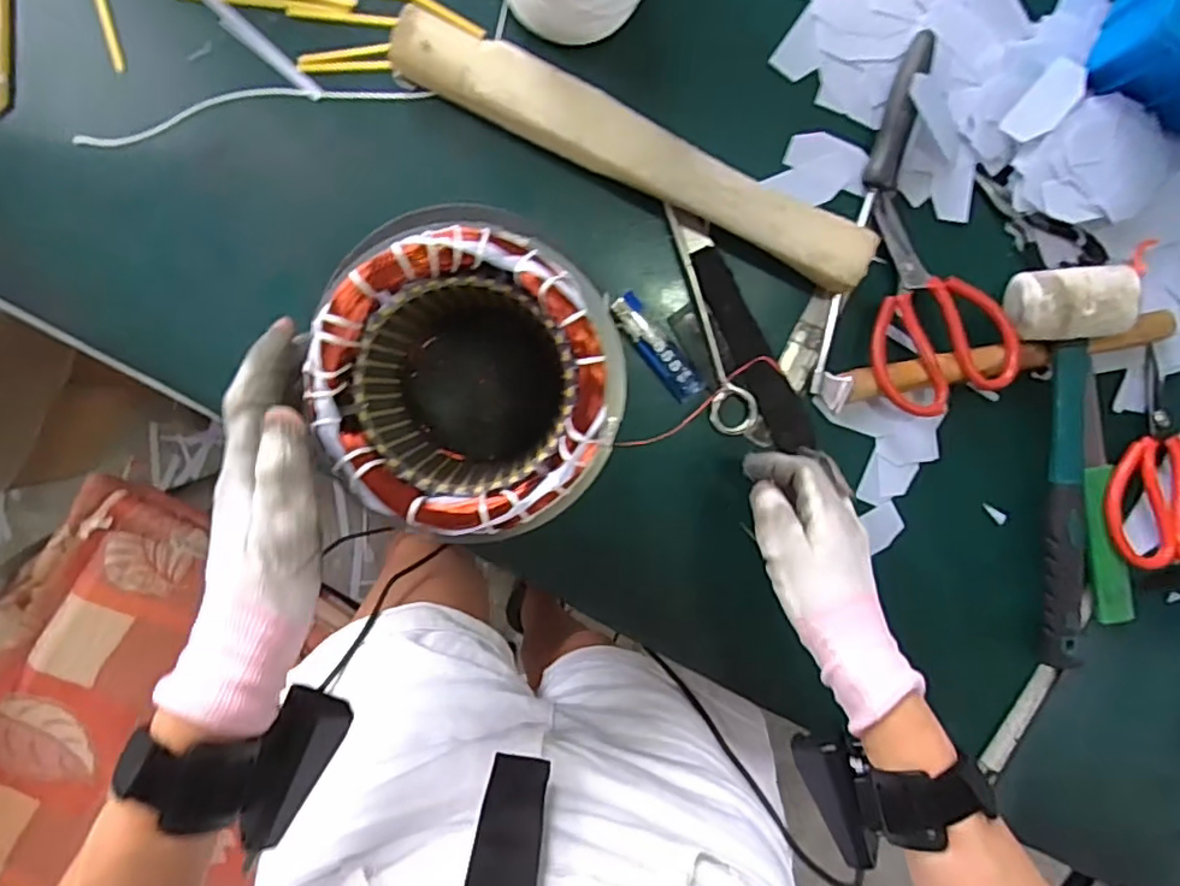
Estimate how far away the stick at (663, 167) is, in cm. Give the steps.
Edge pixels: (394, 29), (868, 266)
True size ≈ 35.0 cm
Size in the image = √((868 − 394)² + (266 − 29)²) = 530 px
Focal length ≈ 690 px
Distance = focal length × true size / size in the image = 690 × 35.0 / 530 = 45.6 cm
